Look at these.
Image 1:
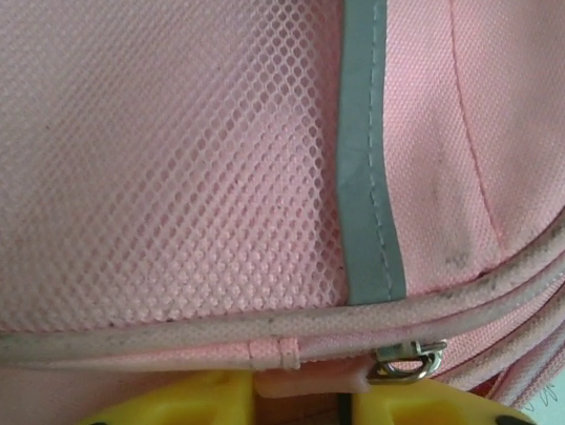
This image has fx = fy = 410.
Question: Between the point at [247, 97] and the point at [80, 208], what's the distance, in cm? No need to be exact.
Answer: 4

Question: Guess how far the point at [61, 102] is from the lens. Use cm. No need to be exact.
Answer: 8

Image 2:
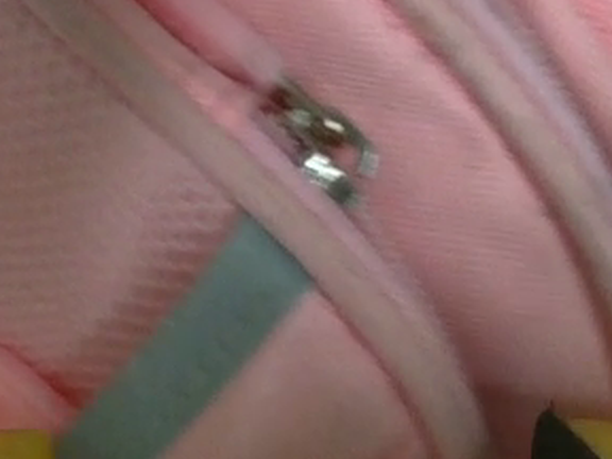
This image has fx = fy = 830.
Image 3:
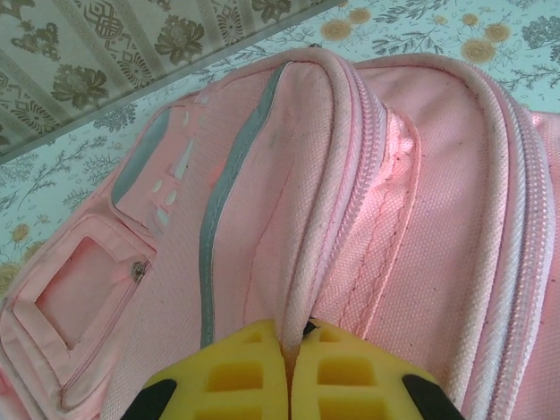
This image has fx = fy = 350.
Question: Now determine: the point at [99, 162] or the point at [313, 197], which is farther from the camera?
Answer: point at [99, 162]

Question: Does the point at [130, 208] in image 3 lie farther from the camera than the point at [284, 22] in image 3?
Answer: No

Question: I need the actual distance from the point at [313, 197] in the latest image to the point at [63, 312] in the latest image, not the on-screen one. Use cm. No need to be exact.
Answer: 29

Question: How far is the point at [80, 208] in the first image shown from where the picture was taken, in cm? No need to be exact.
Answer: 7

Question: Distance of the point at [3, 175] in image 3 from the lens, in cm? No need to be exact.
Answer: 43

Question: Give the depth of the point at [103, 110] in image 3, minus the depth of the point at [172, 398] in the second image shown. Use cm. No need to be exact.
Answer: 39

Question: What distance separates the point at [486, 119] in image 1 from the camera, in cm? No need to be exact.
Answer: 8

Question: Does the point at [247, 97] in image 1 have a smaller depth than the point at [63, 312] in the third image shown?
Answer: Yes

